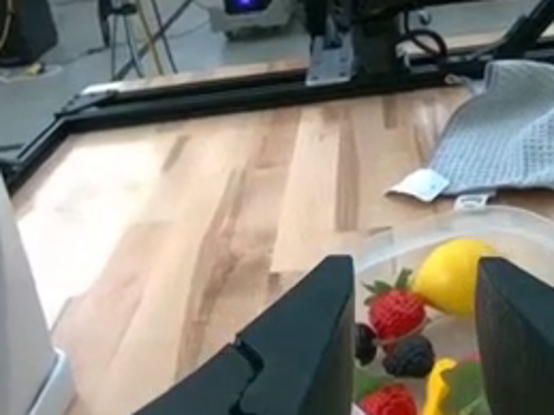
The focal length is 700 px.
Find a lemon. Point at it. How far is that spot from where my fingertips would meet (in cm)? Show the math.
Where the fingertips would meet: pixel (417, 282), depth ≈ 11.0 cm
Lemon: pixel (443, 279), depth ≈ 39.5 cm
Ahead = object depth − fingertip depth = 39.5 − 11.0 = 28.5 cm
Right of the fingertips ≈ 4.1 cm
Down from the fingertips ≈ 4.8 cm
Total distance = √(ahead² + right² + down²) = √(28.5² + 4.1² + 4.8²) = 29.2 cm
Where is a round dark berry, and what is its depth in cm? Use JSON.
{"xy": [411, 360], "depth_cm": 36.3}
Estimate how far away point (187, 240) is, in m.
0.557
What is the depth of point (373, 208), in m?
0.560
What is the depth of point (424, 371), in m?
0.366
